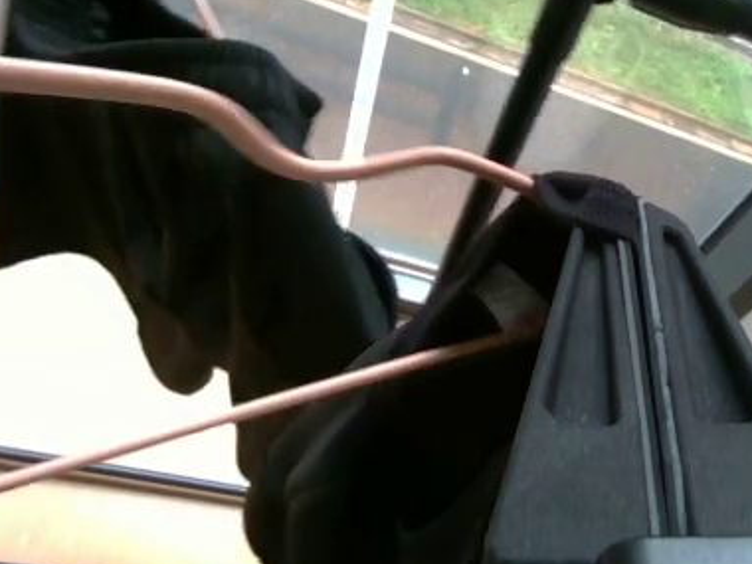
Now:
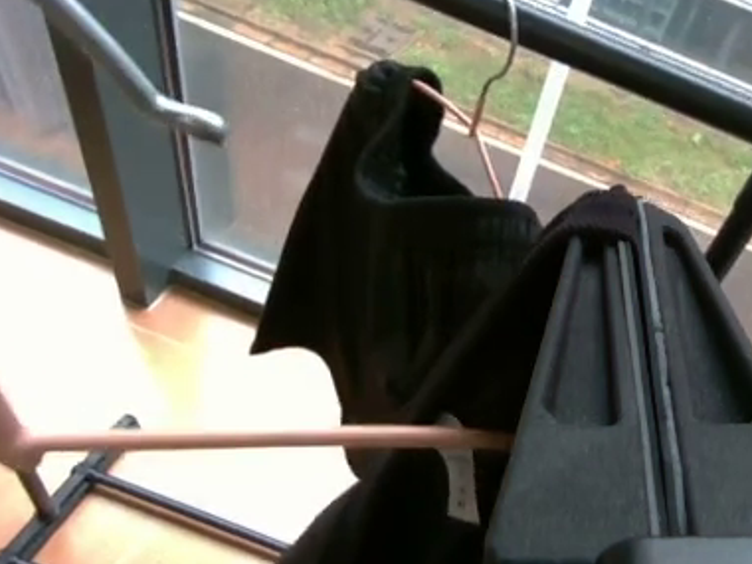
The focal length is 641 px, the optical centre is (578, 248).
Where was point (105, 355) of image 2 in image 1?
out of view
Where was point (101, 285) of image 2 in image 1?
out of view
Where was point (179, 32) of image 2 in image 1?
out of view
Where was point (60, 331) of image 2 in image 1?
out of view
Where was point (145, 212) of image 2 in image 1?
out of view
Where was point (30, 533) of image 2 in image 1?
out of view
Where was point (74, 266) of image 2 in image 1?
out of view
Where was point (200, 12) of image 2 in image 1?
out of view
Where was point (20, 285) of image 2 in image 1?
out of view
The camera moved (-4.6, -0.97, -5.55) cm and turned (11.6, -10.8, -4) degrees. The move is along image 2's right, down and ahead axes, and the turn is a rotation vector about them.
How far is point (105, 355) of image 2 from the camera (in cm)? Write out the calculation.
Match in image 1: out of view, so can't triangulate
Depth ≈ 126.7 cm
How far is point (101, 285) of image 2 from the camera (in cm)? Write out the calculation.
Match in image 1: out of view, so can't triangulate
Depth ≈ 135.8 cm
